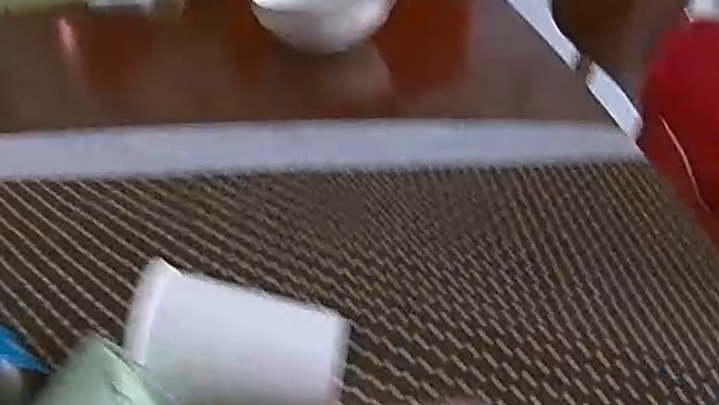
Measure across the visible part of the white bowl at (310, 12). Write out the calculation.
Real size: about 16.0 cm
Edges: (254, 13), (390, 13)
Apparent size = 390 - 254 = 136 px
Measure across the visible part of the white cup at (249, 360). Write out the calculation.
Real size: about 9.6 cm
Edges: (127, 323), (338, 387)
Apparent size = sqrt((338 - 127)^2 + (387 - 323)^2) = 220 px
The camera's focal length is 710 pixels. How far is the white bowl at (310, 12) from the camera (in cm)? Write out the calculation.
Depth = focal length * real size / apparent size = 710 * 16.0 / 136 = 83.5 cm
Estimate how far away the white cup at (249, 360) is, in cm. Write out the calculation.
Depth = focal length * real size / apparent size = 710 * 9.6 / 220 = 31.0 cm
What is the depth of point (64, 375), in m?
0.283
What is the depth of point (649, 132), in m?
0.794
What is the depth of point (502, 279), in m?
0.431
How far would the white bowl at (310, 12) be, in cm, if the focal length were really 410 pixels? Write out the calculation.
Depth = focal length * real size / apparent size = 410 * 16.0 / 136 = 48.2 cm
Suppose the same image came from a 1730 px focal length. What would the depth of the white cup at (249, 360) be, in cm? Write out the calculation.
Depth = focal length * real size / apparent size = 1730 * 9.6 / 220 = 75.5 cm
